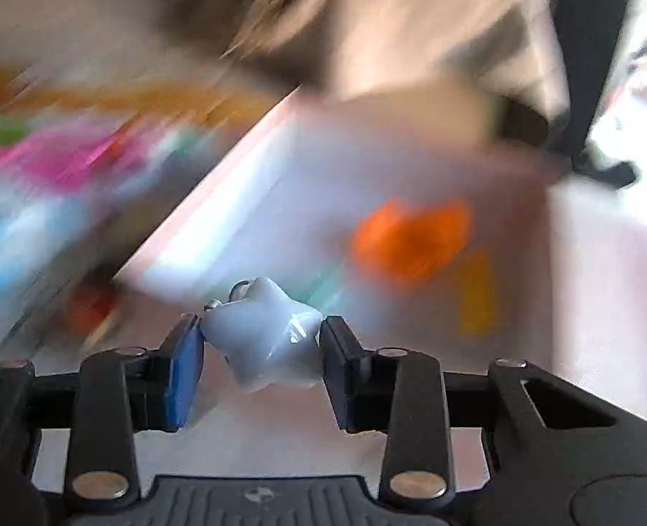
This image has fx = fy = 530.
Operator: What's the distance from my viewpoint to the point at column 354, row 365? In inches, please.
Robot: 4.0in
Operator: What's the distance from my viewpoint to the point at column 318, row 45? In inches, please.
Robot: 24.7in
Operator: What's the distance from my viewpoint to the point at column 94, row 376? In inches, please.
Robot: 3.2in
Operator: What's the distance from my viewpoint to the point at column 139, row 264? In inches, please.
Robot: 8.8in
Operator: What's the distance from my viewpoint to the point at column 485, row 264? In inches, please.
Robot: 13.5in
Operator: What's the distance from my viewpoint to the point at column 563, row 345? In inches, please.
Robot: 9.1in
